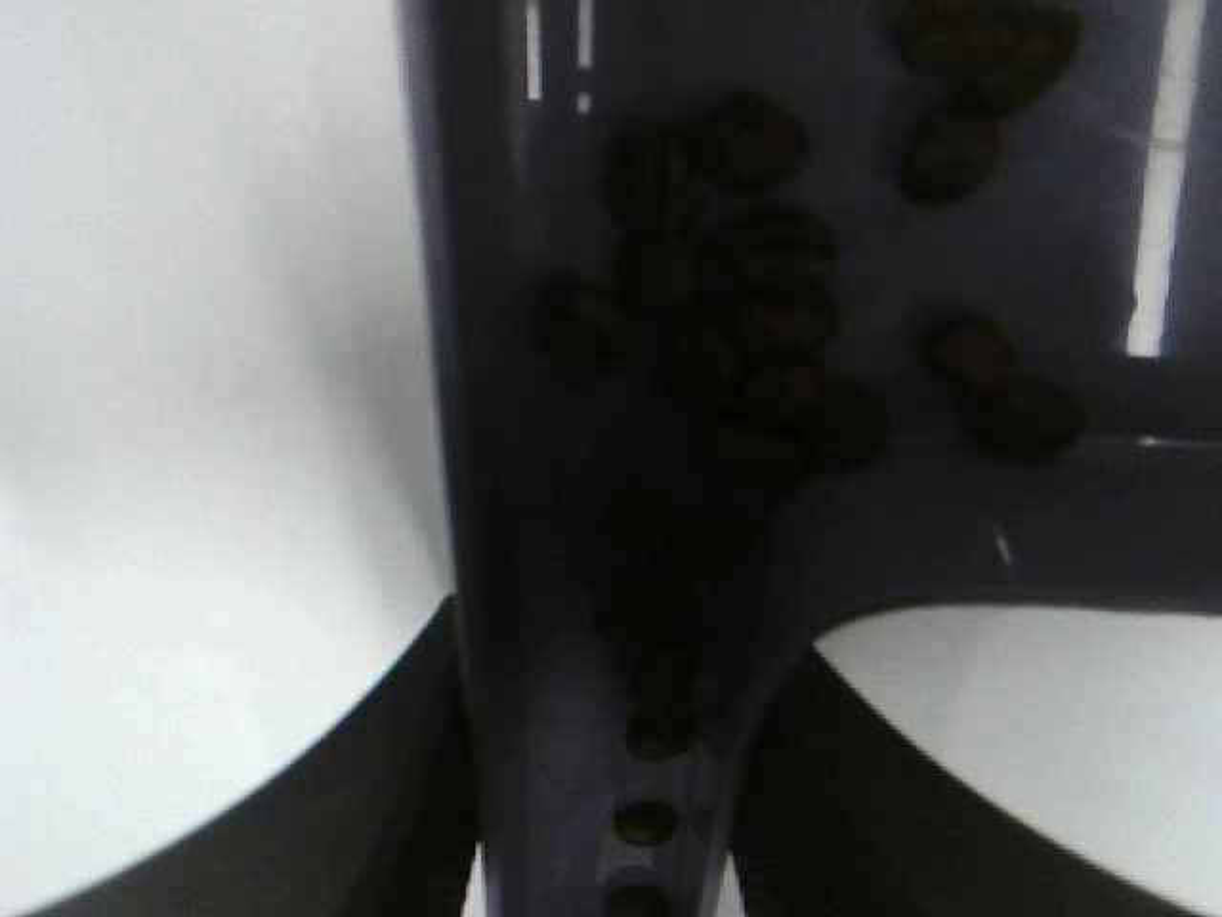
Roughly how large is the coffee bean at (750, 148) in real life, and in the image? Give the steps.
Actual span ≈ 1.0 cm
Edges: (709, 112), (787, 180)
Apparent span = √((787 - 709)² + (180 - 112)²) = 103 px
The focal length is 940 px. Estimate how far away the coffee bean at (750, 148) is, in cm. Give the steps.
Distance = focal length · actual span / apparent span = 940 · 1.0 / 103 = 9.1 cm
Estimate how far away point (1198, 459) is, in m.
0.12
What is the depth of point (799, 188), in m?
0.10
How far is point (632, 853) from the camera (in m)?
0.14
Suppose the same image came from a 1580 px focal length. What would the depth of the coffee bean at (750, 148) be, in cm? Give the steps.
Distance = focal length · actual span / apparent span = 1580 · 1.0 / 103 = 15.3 cm
